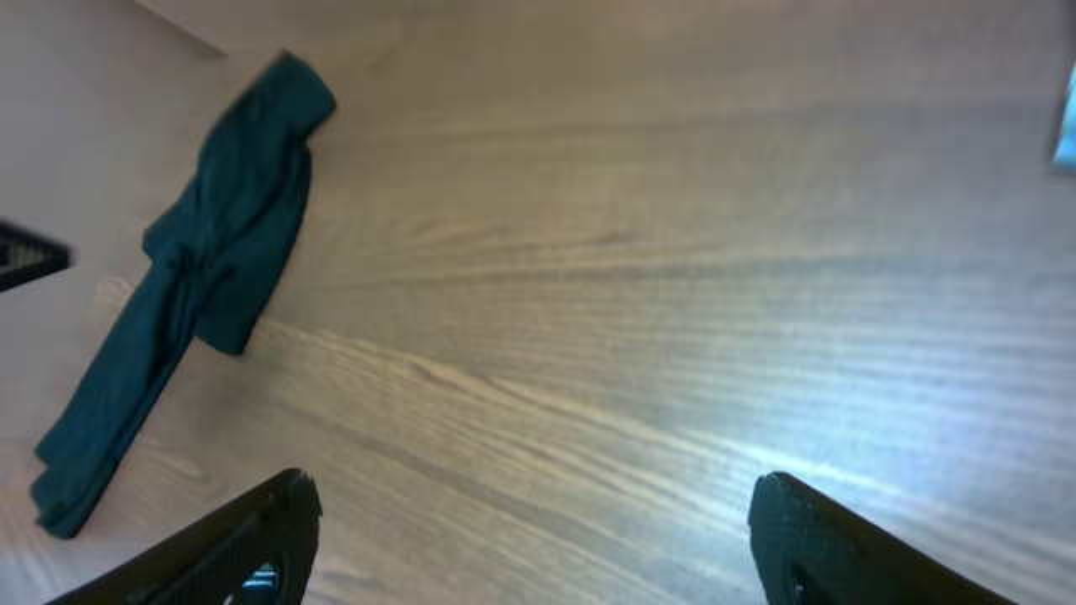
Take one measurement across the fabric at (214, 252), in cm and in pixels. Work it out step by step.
Physical span ≈ 61.3 cm
Edges: (69, 537), (308, 68)
Span in pixels = √((308 - 69)² + (537 - 68)²) = 526 px
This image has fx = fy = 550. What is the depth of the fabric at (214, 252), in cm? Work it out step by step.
Depth = focal length × physical span / span in pixels = 550 × 61.3 / 526 = 64.1 cm
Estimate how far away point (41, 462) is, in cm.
72.2
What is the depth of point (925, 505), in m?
0.255
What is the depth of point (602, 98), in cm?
43.5
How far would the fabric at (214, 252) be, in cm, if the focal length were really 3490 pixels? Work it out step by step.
Depth = focal length × physical span / span in pixels = 3490 × 61.3 / 526 = 406.7 cm
